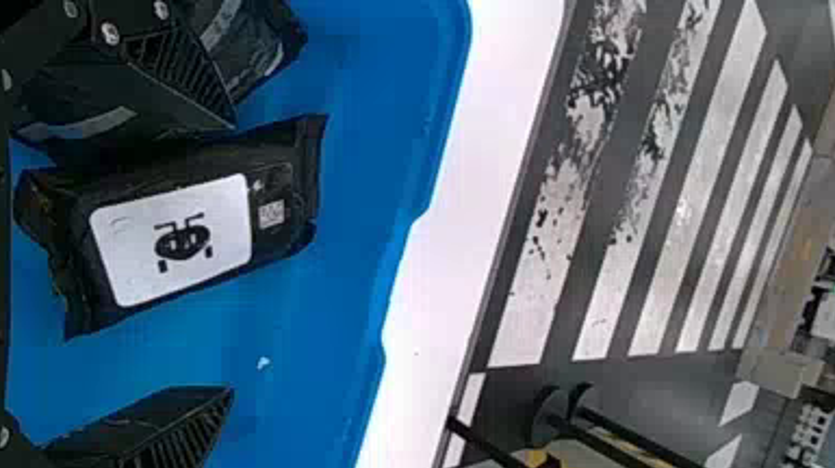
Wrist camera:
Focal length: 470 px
I need the width of the white label seen at (x=174, y=237). Round it. The breadth of the white label seen at (x=174, y=237) is about 7 cm.
depth of the white label seen at (x=174, y=237)
Round it. The image puts the white label seen at (x=174, y=237) at a depth of 21 cm.
Range to the black packet seen at (x=146, y=228)? Round it. Relative to the camera, the black packet seen at (x=146, y=228) sits at a depth of 20 cm.
